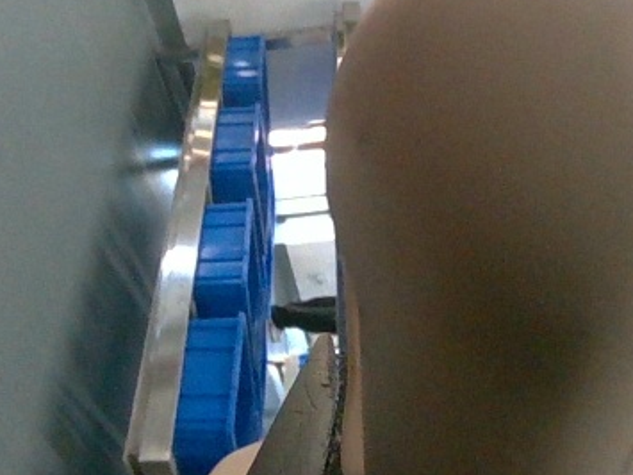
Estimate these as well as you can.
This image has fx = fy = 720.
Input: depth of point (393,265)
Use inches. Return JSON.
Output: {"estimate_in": 2.5}
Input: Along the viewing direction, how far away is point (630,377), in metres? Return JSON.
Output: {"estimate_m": 0.061}
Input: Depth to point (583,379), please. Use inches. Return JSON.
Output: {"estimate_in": 2.4}
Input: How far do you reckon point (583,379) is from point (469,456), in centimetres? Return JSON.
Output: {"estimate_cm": 1.3}
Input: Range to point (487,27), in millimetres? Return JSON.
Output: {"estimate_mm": 57}
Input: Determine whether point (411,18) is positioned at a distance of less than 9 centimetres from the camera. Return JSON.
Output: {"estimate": true}
